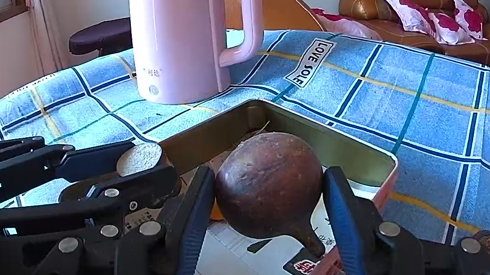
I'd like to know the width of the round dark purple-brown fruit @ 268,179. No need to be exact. around 4 cm
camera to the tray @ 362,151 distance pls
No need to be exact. around 21 cm
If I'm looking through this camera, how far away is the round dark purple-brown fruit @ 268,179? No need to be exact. around 10 cm
